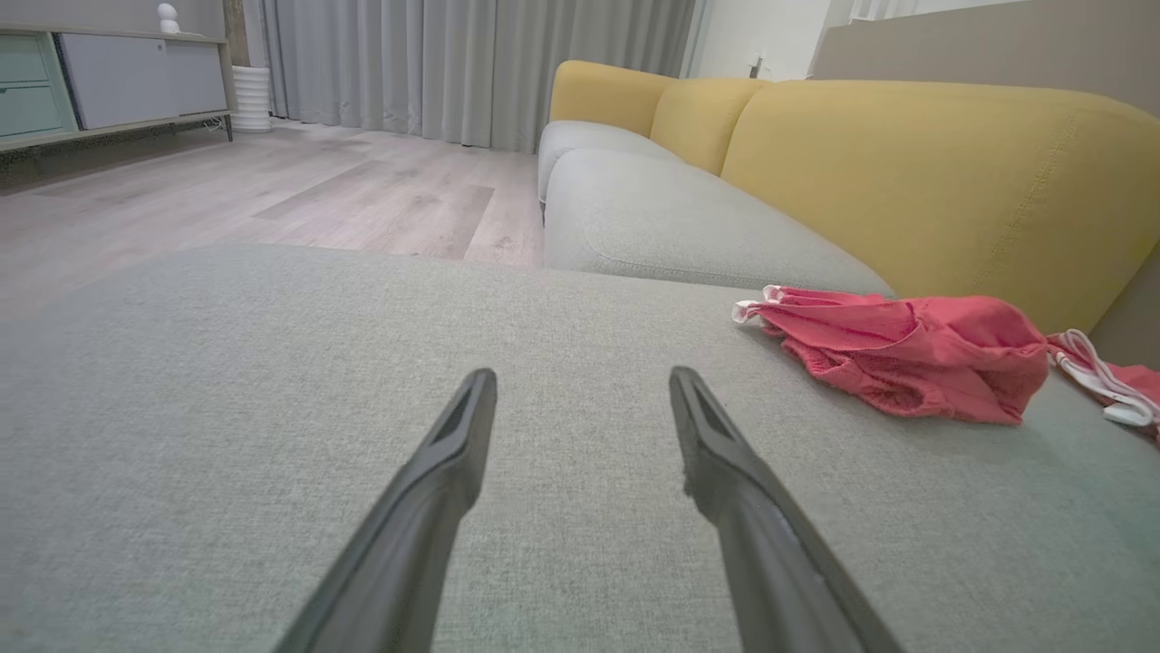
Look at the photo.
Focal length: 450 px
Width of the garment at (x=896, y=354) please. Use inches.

~2.9 in

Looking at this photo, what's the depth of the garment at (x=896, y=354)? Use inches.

~10.9 in

